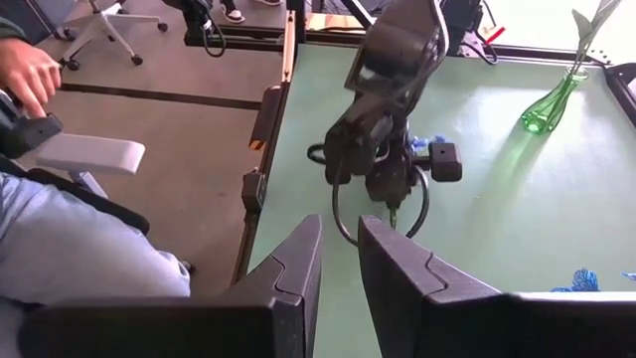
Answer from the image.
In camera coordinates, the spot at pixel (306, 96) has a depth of 0.71 metres.
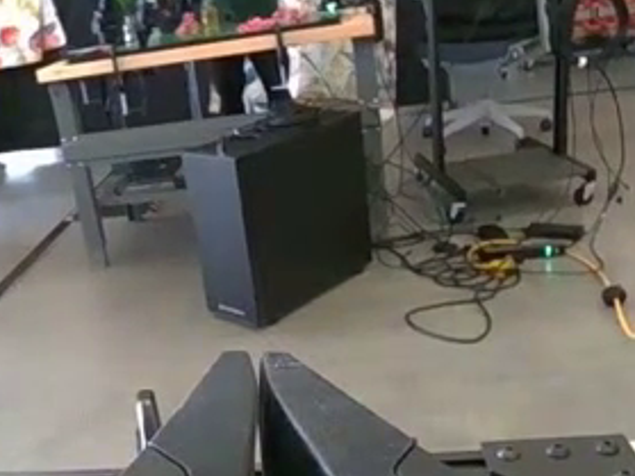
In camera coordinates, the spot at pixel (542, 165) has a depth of 3.31 metres.
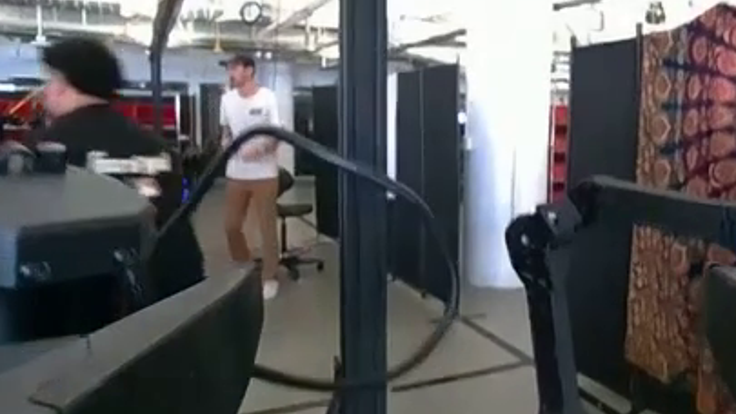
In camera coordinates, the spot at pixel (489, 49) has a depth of 4.25 metres.
